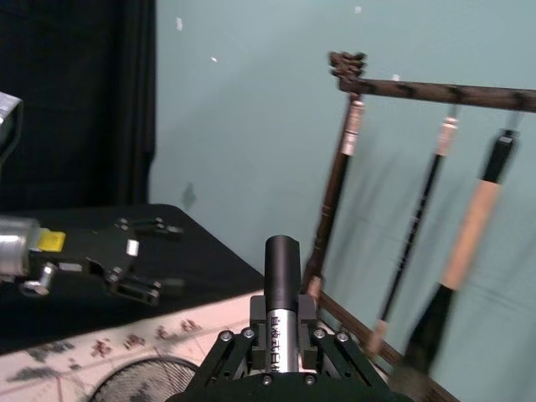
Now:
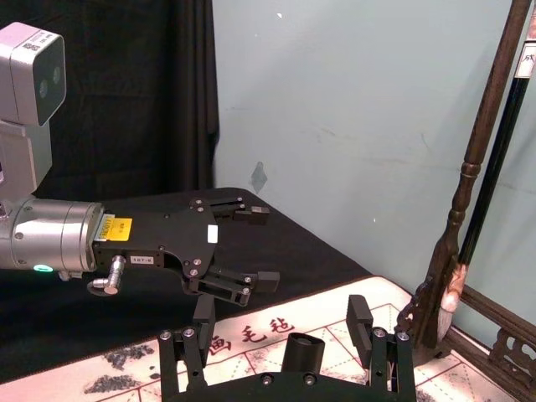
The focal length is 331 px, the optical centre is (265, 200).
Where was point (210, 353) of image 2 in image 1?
[125, 348]
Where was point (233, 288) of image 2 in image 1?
[144, 290]
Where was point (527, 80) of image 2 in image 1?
[348, 156]
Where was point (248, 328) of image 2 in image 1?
[161, 328]
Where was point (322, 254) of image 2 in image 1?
[236, 268]
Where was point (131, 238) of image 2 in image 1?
[64, 249]
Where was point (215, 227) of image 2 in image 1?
[135, 242]
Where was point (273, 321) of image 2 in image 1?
[183, 322]
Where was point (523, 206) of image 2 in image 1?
[372, 236]
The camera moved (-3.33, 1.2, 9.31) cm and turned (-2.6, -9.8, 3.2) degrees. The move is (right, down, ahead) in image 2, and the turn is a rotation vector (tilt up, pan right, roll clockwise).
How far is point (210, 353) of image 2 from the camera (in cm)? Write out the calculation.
Match in image 1: (125, 348)
Lens distortion: small
Corrected for the turn = (125, 348) rotated by (2.6, 9.8, -3.2) degrees = (197, 329)
Disparity in y = 329 - 353 = -24 px
Pixels from centre = 329 - 200 = 129 px
Depth = (focal length * move down - pixels from centre * move ahead) / disparity = (331 * 1.2 - 129 * 9.31) / (-24) = (397.2 - 1200.99) / (-24) = -803.79 / (-24) = 33.5 cm
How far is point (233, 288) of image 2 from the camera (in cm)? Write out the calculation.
Match in image 1: (144, 290)
Lens distortion: small
Corrected for the turn = (144, 290) rotated by (2.6, 9.8, -3.2) degrees = (210, 275)
Disparity in x = 210 - 233 = -23 px
Pixels from centre = 210 - 265 = -55 px
Depth = (focal length * move right - pixels from centre * move ahead) / disparity = (331 * (-3.33) - (-55) * 9.31) / (-23) = (-1102.23 - (-512.05)) / (-23) = -590.18 / (-23) = 25.7 cm
